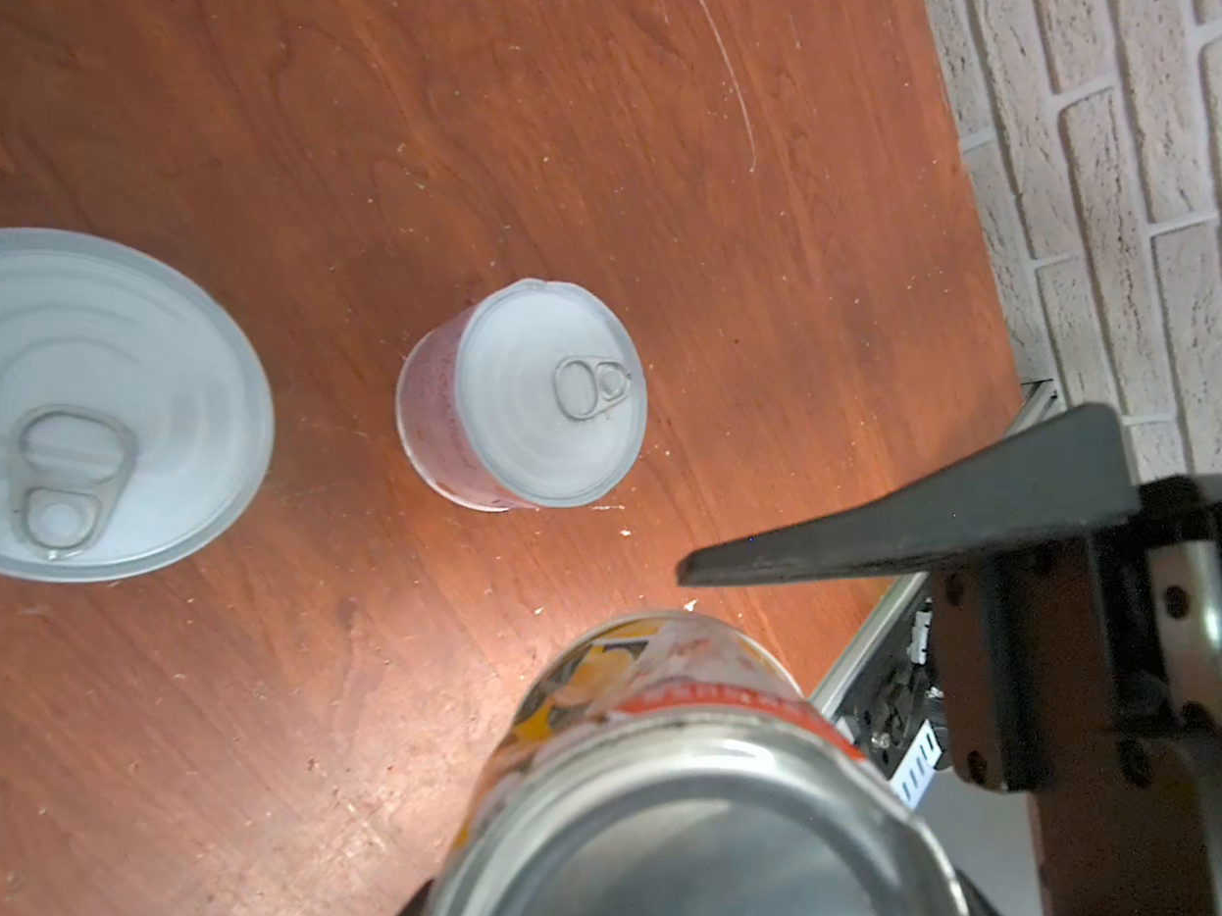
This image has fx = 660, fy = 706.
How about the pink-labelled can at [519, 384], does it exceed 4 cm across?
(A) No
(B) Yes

(B)

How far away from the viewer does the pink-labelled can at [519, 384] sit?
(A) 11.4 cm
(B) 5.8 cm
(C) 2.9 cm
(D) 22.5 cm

(D)

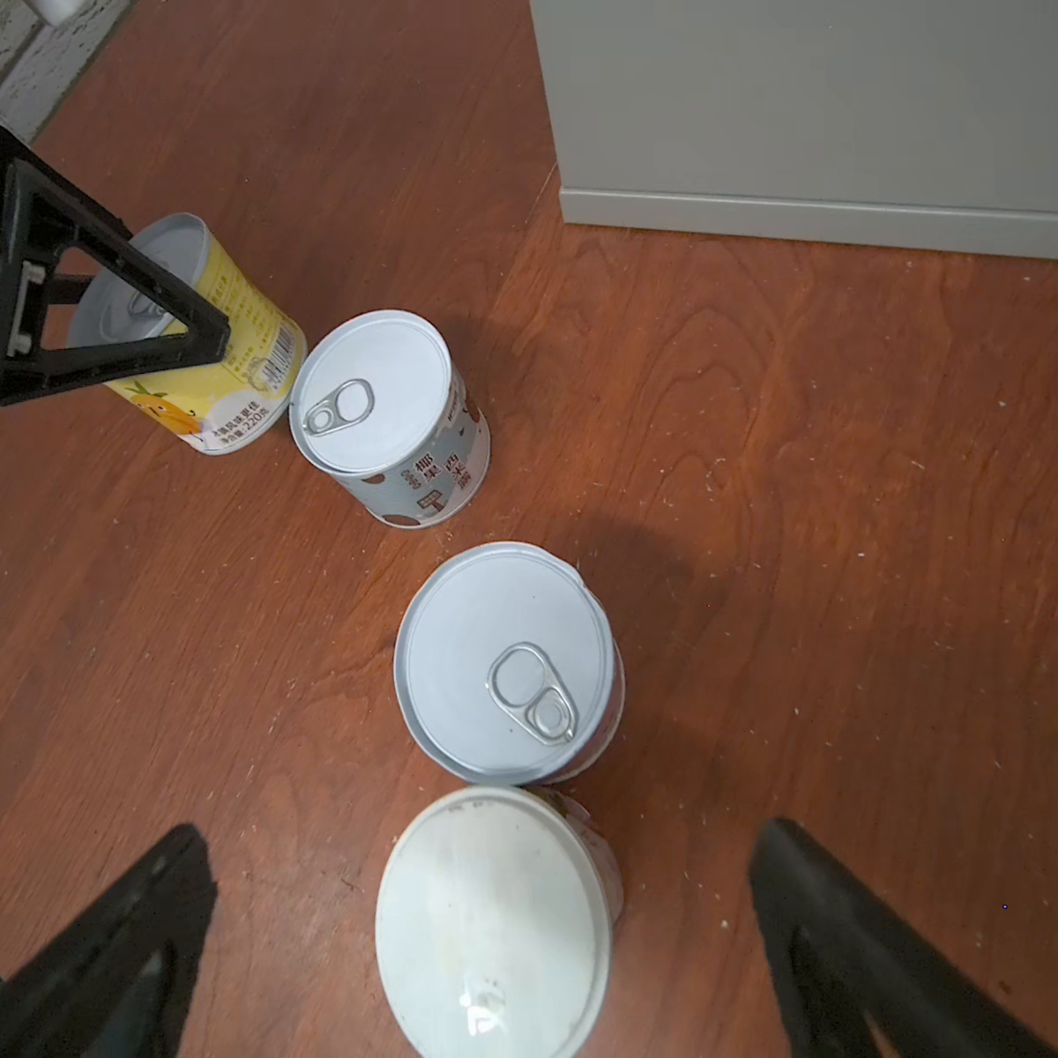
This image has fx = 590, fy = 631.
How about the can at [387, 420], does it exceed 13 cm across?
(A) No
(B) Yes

(A)

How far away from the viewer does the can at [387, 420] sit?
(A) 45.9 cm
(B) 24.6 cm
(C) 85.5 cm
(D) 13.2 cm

(B)

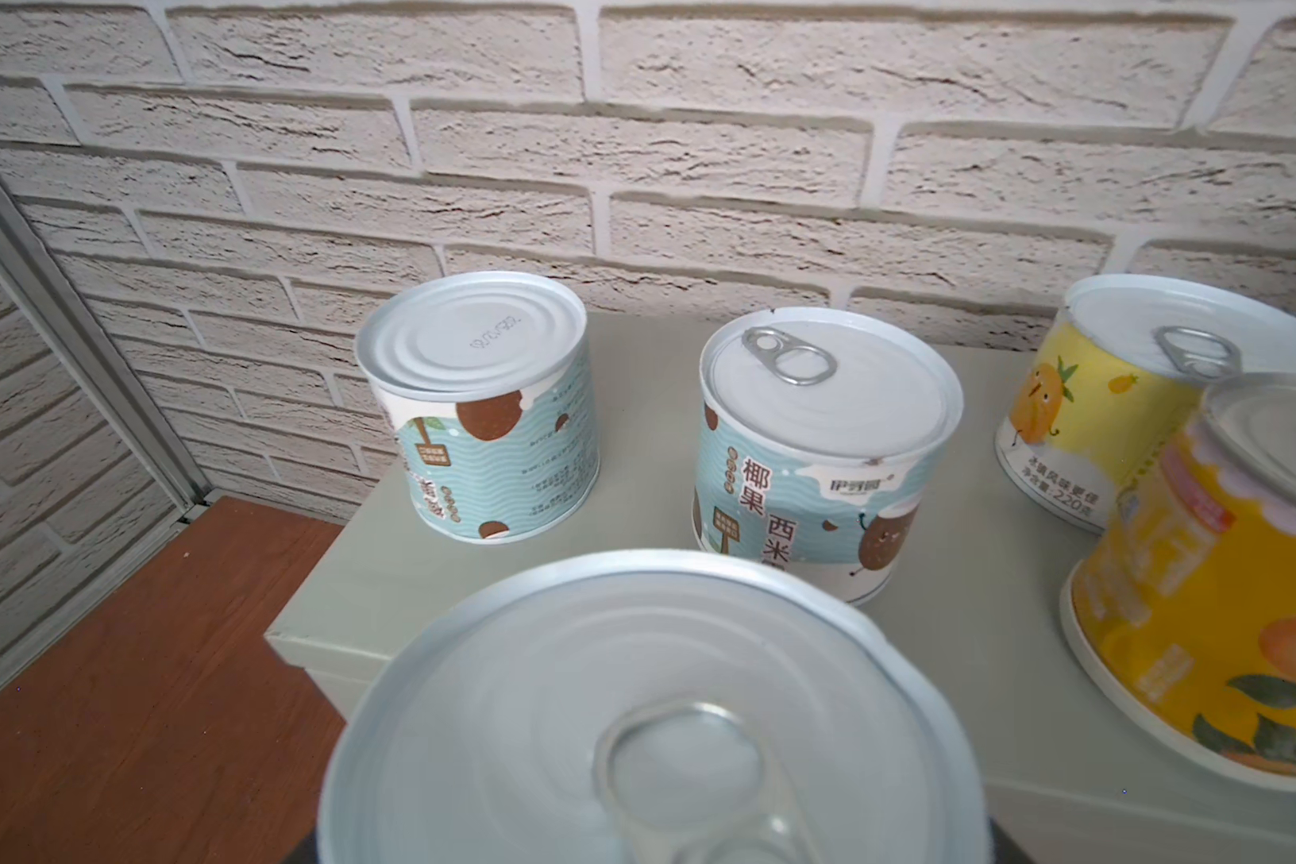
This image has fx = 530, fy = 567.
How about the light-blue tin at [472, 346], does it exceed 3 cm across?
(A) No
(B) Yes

(B)

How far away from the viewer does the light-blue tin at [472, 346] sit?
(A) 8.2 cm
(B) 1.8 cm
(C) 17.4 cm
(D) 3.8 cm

(C)

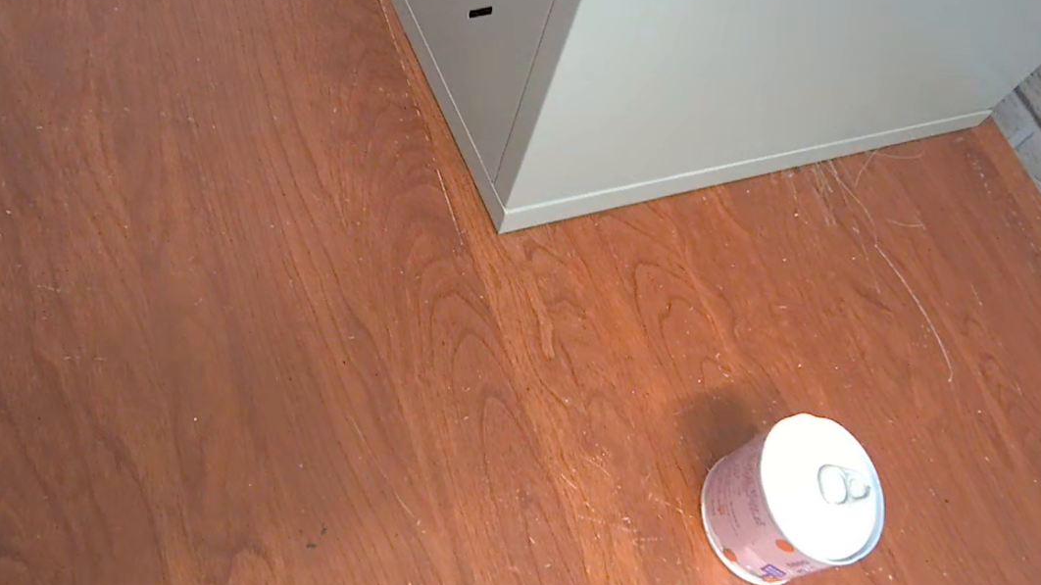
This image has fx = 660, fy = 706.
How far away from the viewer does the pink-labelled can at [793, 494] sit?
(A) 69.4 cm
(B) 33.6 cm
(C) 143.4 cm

(B)

